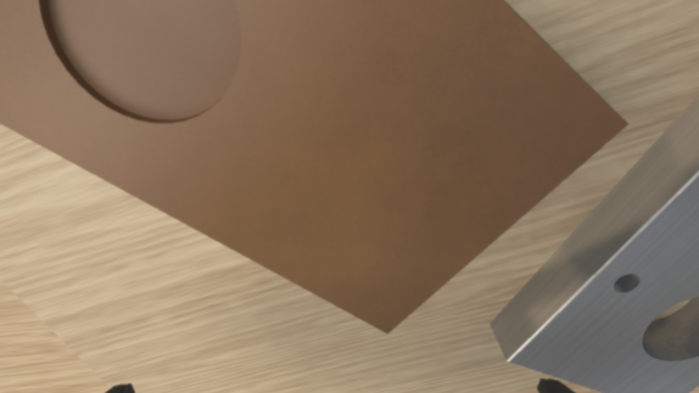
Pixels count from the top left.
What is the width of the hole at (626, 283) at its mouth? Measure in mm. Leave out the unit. 8
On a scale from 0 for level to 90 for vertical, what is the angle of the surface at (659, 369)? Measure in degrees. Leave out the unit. 0
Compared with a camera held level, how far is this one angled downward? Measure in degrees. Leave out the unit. 61
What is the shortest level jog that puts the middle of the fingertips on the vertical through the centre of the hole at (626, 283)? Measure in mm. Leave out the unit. 95
